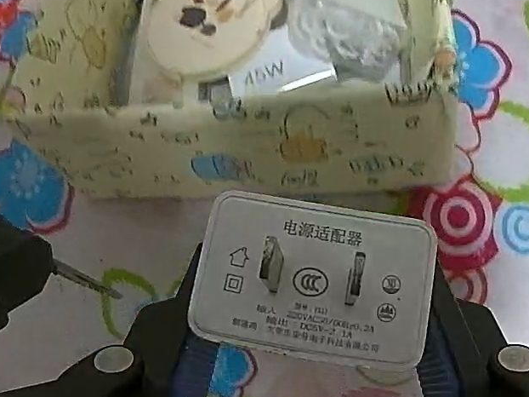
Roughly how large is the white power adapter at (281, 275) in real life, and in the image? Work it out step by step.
Actual size ≈ 4.0 cm
Edge pixels: (199, 262), (429, 299)
Size in pixels = √((429 − 199)² + (299 − 262)²) = 233 px
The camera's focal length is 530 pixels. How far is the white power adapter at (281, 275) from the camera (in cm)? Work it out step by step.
Distance from the camera = focal length × actual size ÷ size in pixels = 530 × 4.0 ÷ 233 = 9.1 cm
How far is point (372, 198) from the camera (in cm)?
28.2
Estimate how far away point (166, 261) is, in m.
0.275
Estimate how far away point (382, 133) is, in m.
0.210
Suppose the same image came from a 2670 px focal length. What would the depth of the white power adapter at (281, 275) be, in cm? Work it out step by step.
Distance from the camera = focal length × actual size ÷ size in pixels = 2670 × 4.0 ÷ 233 = 45.8 cm
